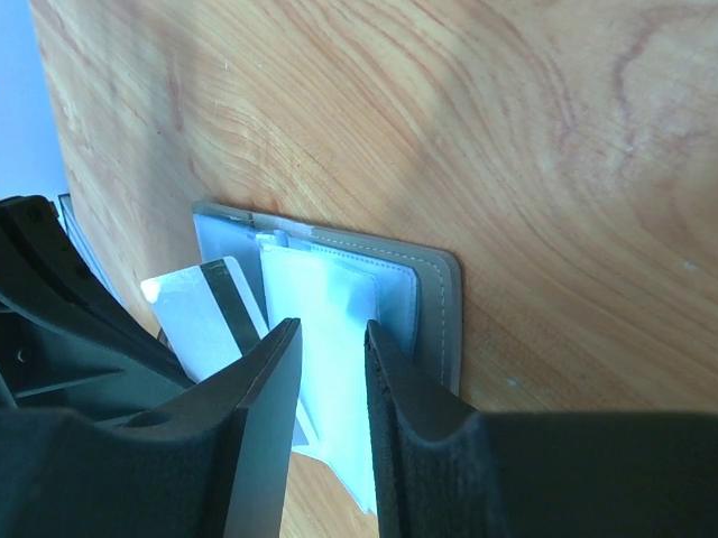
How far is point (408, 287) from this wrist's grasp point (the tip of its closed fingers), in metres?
0.031

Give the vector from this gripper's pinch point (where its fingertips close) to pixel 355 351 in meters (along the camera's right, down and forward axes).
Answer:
(0.007, 0.009, 0.010)

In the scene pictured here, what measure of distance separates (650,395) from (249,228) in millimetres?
150

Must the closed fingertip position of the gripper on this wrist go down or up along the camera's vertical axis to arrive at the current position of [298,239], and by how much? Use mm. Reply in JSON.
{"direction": "up", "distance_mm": 29}

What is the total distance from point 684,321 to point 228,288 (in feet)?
0.507

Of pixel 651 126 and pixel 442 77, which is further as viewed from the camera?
pixel 442 77

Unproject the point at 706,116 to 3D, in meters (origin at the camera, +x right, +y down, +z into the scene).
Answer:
(0.053, -0.023, 0.074)

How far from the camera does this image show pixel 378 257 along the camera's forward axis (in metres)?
0.142

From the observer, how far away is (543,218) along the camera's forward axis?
10.0cm

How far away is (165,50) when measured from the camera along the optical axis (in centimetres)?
22.2

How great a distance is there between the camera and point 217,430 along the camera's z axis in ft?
0.211

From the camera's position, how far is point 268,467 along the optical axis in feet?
0.307

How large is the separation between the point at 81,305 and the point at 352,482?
0.140m

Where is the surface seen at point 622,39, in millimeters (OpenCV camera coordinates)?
(43, -38, 79)

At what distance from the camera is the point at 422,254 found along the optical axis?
0.129m

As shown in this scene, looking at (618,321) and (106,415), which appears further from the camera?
(106,415)

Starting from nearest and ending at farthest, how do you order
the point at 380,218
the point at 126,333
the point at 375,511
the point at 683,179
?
the point at 683,179 → the point at 380,218 → the point at 375,511 → the point at 126,333

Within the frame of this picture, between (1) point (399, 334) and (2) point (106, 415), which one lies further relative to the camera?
(2) point (106, 415)

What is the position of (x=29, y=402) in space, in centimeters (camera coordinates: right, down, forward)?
(-14.7, 6.0, 21.1)

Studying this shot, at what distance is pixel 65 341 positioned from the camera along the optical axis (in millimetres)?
207

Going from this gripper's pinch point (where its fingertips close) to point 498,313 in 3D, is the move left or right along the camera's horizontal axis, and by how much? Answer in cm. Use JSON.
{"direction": "right", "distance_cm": 4.2}

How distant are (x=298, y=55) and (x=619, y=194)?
0.335ft

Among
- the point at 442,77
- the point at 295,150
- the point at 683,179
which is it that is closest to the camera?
the point at 683,179

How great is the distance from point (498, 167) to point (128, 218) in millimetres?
335

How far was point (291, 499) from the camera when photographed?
27.1 centimetres

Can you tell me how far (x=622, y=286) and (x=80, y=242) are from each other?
2.111ft

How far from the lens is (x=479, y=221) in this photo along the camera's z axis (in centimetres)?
11.2
